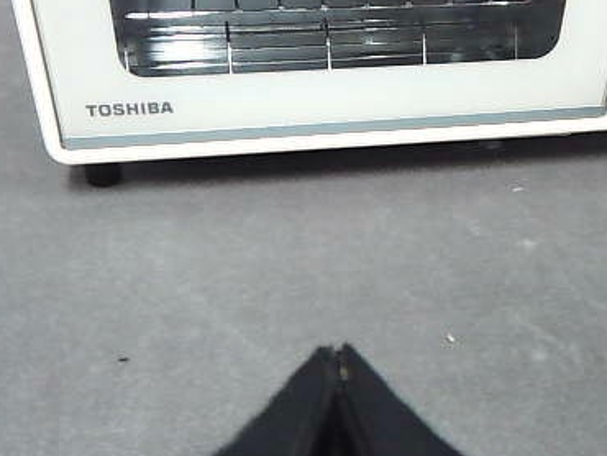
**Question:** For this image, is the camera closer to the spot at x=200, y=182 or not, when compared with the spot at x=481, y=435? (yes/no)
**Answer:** no

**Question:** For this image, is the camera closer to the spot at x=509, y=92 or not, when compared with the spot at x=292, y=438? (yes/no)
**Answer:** no

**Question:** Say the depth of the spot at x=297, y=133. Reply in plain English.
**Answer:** Its depth is about 38.9 cm.

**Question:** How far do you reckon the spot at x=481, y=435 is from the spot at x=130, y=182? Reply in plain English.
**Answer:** Roughly 24.2 cm in a straight line.

